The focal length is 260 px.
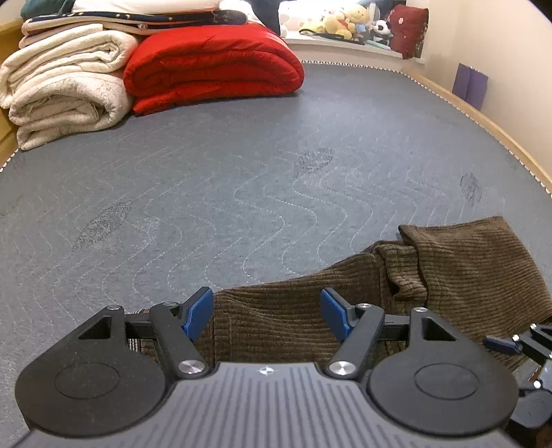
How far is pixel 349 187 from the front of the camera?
0.491m

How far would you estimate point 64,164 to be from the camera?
1.860 feet

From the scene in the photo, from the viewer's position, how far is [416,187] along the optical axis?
50.3 centimetres

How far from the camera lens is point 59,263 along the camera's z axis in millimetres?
355

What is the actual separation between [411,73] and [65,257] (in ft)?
5.984

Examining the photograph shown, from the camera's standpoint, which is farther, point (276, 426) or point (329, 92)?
point (329, 92)

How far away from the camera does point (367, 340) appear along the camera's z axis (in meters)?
0.077

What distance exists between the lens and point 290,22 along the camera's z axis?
1293 mm

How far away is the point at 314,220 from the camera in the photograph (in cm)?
43.0

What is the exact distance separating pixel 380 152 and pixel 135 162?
1.985ft

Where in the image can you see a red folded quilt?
(214,65)

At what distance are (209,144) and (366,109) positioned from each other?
0.562 meters

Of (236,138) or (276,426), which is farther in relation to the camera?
(236,138)

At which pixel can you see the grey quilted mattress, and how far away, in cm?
(241,165), 53.2 cm

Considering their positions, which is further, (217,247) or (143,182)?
(143,182)

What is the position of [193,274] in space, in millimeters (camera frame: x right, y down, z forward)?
(-112, 56, 354)

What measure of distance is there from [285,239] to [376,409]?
35.7cm

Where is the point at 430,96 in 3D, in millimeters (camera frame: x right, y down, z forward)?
(830, -731, 1038)

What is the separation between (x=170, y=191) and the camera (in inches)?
18.79
